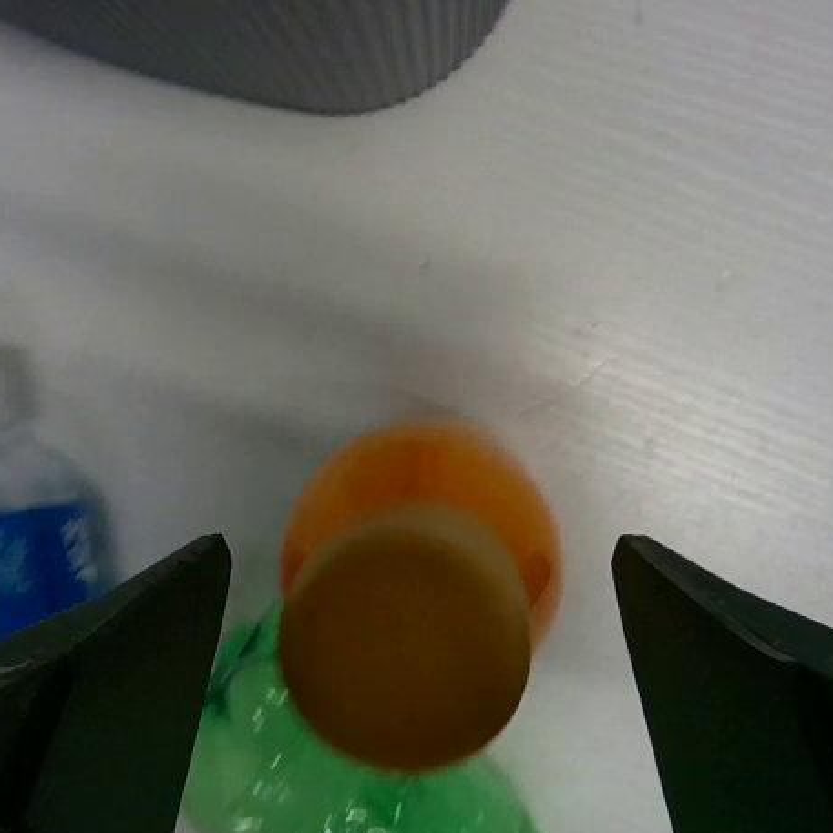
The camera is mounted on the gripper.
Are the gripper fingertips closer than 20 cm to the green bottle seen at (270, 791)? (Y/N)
Y
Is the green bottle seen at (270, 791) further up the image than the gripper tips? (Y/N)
N
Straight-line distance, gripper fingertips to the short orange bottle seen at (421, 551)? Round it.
5 cm
